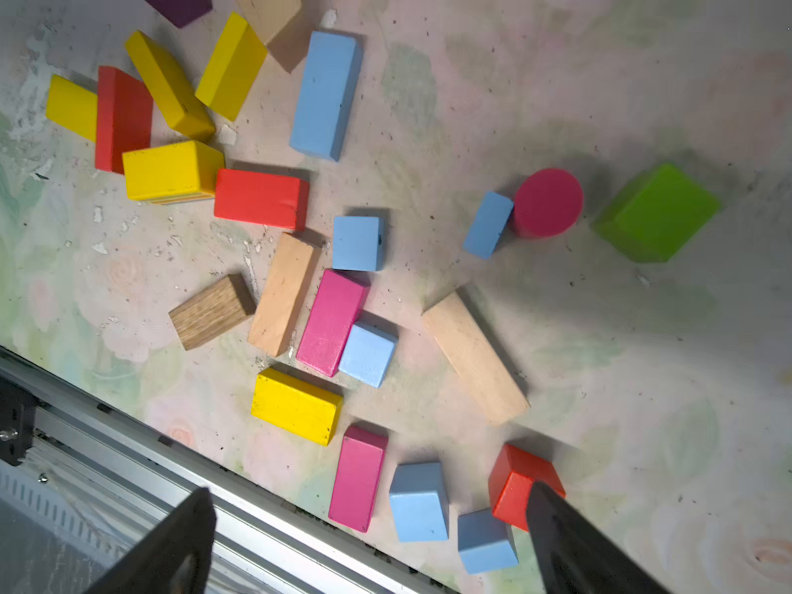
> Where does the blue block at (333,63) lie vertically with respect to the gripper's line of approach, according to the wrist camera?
4.7 inches up in the tool frame.
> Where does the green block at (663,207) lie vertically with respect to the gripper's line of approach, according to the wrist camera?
2.3 inches up in the tool frame.
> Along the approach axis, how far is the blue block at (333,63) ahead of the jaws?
Looks like 6.6 inches.
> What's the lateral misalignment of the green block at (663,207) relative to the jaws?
Roughly 5.2 inches to the right.
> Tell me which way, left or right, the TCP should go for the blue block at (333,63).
It's left for the blue block at (333,63).
